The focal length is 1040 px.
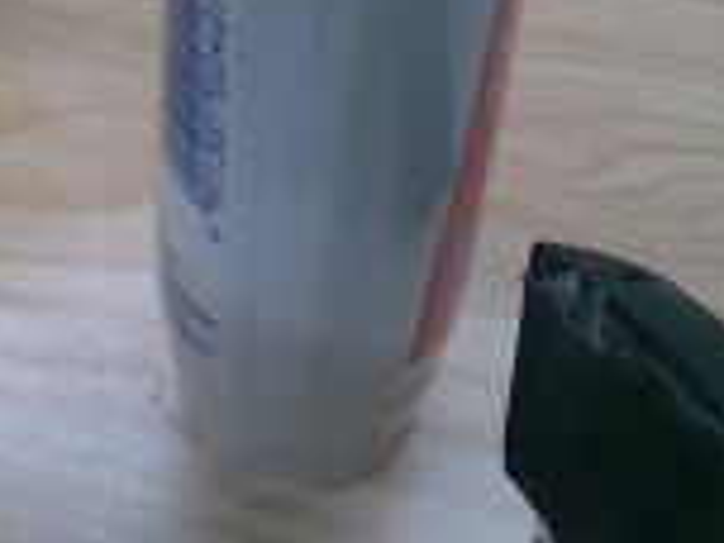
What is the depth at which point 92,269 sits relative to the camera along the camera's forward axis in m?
0.167

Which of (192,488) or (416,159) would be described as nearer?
(416,159)

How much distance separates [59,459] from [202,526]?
23 mm

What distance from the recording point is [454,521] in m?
0.148

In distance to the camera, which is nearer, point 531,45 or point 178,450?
point 178,450

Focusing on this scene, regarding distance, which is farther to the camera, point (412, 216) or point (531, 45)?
point (531, 45)

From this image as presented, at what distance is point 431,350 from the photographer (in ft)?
0.364

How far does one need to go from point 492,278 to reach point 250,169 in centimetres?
8.5

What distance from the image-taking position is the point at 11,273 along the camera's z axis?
16.4 centimetres

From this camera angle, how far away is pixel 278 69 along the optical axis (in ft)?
0.289

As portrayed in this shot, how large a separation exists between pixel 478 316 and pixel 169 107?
8.2 cm

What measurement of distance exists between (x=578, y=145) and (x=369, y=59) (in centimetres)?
11.2

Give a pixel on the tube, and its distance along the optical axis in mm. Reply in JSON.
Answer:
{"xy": [345, 97], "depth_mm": 90}

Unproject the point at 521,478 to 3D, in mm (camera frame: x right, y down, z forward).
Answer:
(16, 21, 110)

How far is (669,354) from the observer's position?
0.086 metres

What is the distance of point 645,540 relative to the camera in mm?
87

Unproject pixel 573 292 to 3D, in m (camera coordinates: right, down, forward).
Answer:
(0.018, 0.002, 0.098)

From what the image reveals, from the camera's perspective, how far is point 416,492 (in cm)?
15.0
